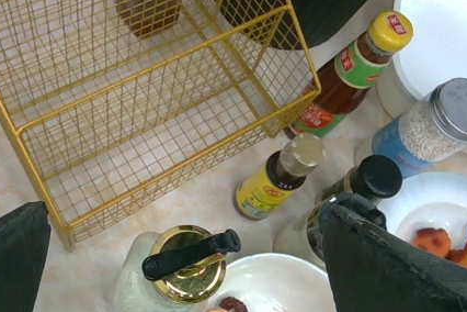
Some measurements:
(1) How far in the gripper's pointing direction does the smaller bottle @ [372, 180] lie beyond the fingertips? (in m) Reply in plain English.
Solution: In the gripper's forward direction, the gap from the tips to the smaller bottle @ [372, 180] measures 0.173 m.
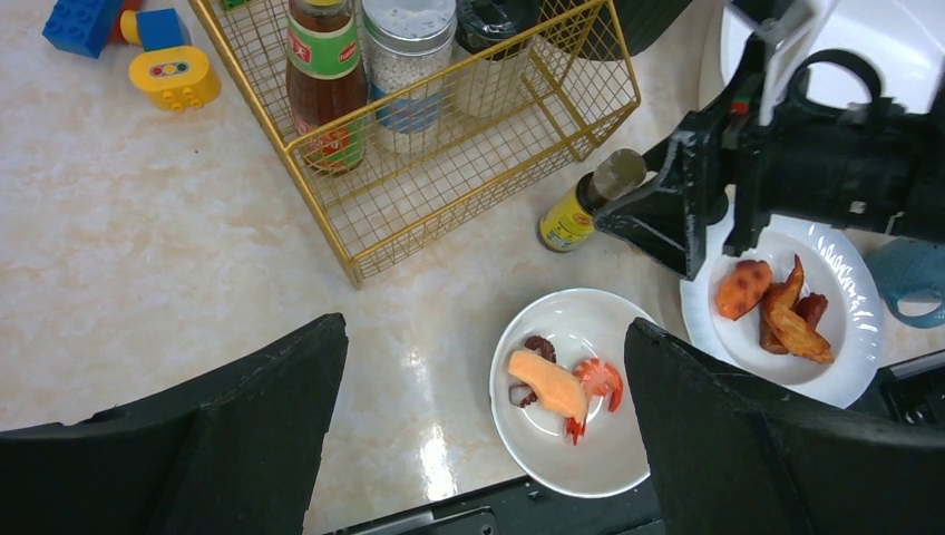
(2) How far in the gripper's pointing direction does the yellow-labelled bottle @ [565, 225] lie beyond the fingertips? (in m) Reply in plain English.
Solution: In the gripper's forward direction, the gap from the tips to the yellow-labelled bottle @ [565, 225] measures 0.205 m.
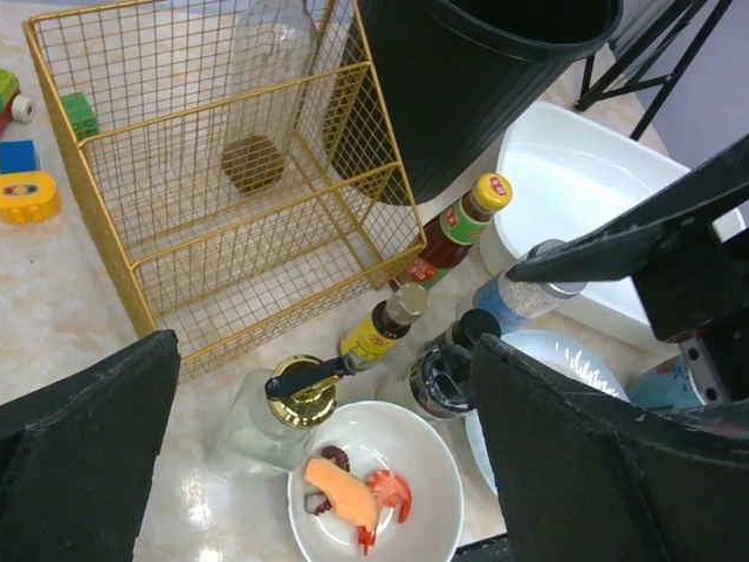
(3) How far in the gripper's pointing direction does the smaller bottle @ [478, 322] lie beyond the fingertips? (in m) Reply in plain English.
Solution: In the gripper's forward direction, the gap from the tips to the smaller bottle @ [478, 322] measures 0.195 m.
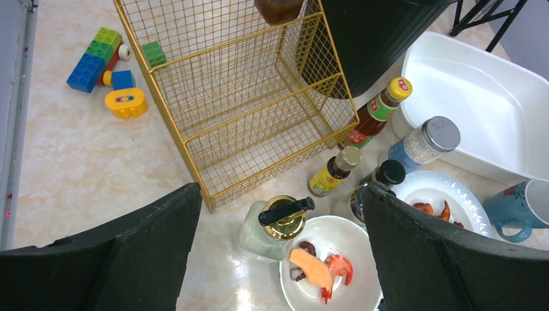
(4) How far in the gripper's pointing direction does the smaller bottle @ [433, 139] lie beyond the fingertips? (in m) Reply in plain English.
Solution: In the gripper's forward direction, the gap from the tips to the smaller bottle @ [433, 139] measures 0.203 m.
